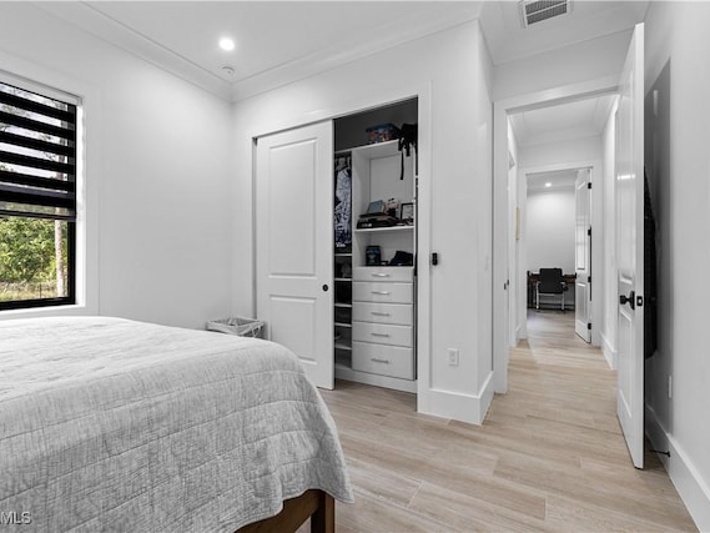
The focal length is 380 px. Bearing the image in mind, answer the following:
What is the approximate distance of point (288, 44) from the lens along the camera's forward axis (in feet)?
9.19

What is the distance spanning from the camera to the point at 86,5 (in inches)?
90.1

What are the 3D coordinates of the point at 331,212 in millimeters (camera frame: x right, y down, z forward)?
(-193, -426, 3019)

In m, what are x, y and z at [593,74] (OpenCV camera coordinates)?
(1.62, -1.31, 2.64)

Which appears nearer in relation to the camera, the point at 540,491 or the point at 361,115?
the point at 540,491

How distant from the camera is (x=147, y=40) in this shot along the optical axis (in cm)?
267

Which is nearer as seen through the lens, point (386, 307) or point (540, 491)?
point (540, 491)

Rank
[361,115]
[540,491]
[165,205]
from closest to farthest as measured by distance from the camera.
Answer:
1. [540,491]
2. [165,205]
3. [361,115]

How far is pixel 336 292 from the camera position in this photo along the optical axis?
365 cm

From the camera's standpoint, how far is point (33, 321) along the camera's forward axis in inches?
63.8

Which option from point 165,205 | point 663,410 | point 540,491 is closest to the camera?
point 540,491

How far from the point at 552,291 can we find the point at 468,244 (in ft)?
20.8

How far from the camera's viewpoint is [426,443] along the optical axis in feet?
7.03

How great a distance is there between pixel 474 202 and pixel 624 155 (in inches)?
32.9

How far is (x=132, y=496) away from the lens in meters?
0.77

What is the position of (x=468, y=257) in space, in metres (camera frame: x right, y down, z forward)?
(0.73, -0.06, 2.47)

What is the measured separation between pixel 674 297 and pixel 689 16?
48.4 inches

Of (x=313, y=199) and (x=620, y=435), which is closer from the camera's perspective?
(x=620, y=435)

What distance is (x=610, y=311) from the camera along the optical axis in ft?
13.1

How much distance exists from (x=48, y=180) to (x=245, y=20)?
1.63m

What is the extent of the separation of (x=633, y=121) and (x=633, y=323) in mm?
1020

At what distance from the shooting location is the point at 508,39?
2764 millimetres

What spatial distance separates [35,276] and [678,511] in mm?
3519
